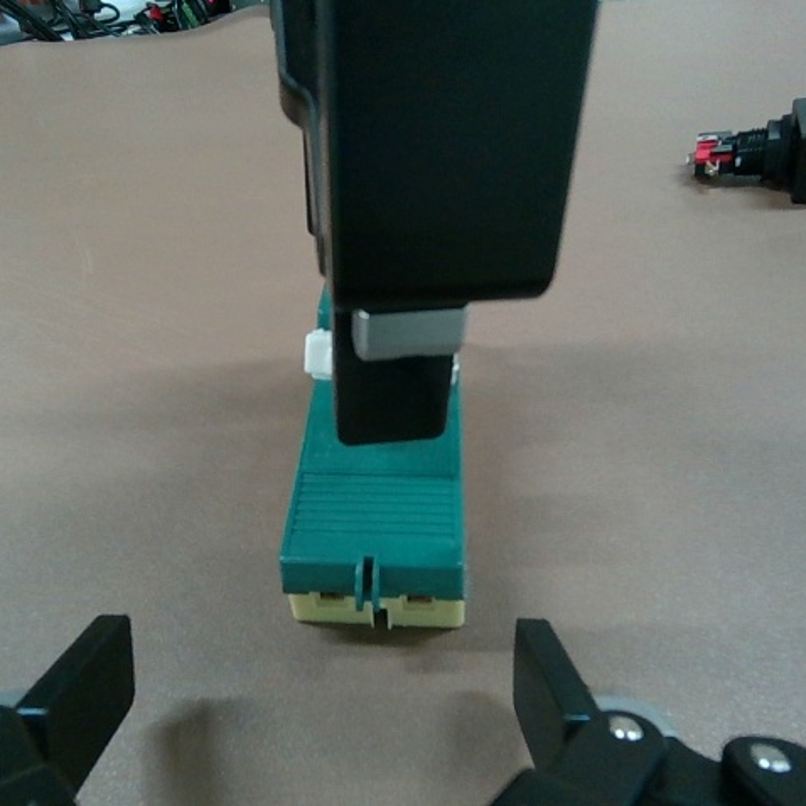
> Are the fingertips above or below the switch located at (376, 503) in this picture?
below
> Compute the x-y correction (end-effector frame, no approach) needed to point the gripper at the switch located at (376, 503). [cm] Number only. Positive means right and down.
+1.3, -3.9
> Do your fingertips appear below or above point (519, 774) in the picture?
above
